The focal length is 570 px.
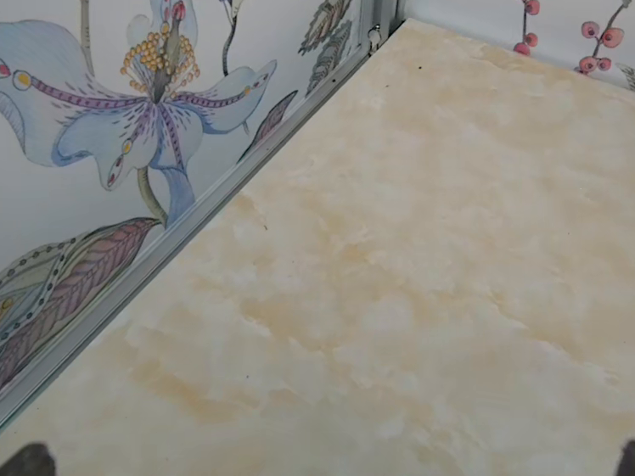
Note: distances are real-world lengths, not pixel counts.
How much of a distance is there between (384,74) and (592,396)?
26.3cm

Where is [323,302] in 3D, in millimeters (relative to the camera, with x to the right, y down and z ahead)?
(4, 29, 306)

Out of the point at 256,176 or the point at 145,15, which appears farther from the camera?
the point at 256,176

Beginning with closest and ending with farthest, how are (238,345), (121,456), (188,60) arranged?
(121,456) → (238,345) → (188,60)

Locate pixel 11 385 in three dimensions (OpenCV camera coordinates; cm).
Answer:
(-17.3, 7.6, 34.7)

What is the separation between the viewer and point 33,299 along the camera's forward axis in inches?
13.27

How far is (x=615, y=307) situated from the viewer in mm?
306

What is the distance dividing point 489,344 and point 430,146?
5.71 inches

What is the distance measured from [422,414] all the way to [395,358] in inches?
1.11

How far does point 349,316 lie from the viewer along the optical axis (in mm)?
301

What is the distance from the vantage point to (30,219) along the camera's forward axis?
1.023ft

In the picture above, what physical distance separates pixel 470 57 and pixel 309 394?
0.304 metres

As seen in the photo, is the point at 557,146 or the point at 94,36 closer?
the point at 94,36

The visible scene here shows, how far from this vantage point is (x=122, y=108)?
0.328 meters

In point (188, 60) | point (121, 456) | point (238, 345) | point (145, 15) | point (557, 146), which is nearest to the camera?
point (121, 456)

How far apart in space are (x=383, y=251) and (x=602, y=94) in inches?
9.18

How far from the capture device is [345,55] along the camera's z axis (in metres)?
0.528

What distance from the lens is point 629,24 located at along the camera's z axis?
0.428m

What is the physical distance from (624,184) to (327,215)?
0.197 m

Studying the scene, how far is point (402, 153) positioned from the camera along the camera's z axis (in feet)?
1.254

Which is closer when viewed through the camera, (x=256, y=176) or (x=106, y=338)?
(x=106, y=338)

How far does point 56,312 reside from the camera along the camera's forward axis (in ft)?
1.167

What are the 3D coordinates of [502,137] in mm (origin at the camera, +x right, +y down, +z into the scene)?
(130, -68, 393)
